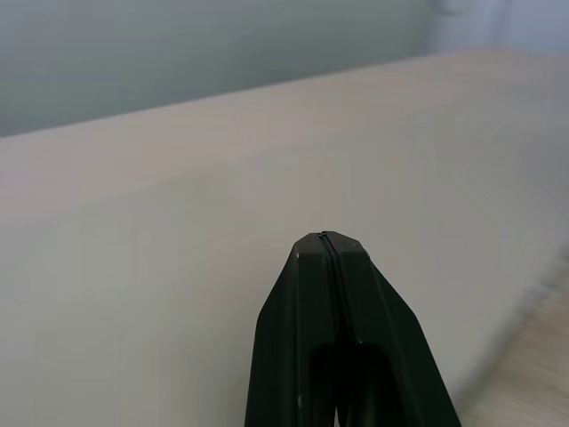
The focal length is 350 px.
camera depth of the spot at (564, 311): 16.8 cm.
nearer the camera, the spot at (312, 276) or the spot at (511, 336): The spot at (312, 276).
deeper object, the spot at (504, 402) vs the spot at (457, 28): The spot at (457, 28).
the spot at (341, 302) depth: 6.5 cm.
